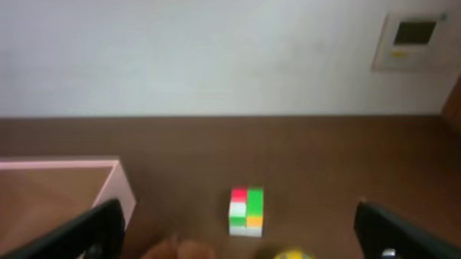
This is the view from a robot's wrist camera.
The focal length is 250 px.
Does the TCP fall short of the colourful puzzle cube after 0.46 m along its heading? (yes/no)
No.
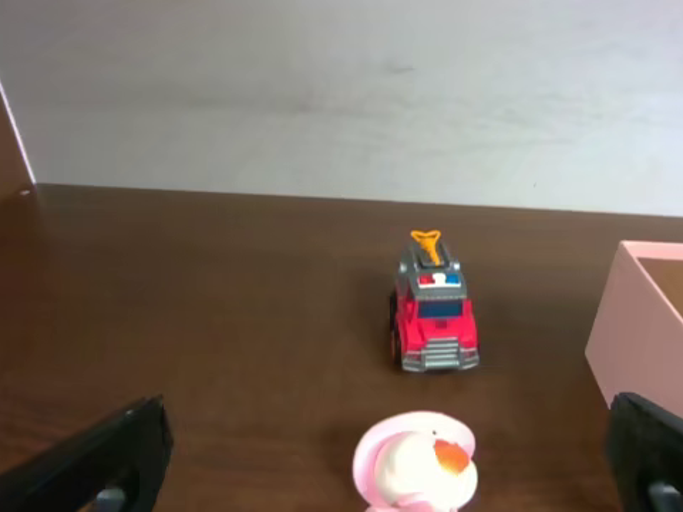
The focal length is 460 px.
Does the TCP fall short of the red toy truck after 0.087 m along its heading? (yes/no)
Yes.
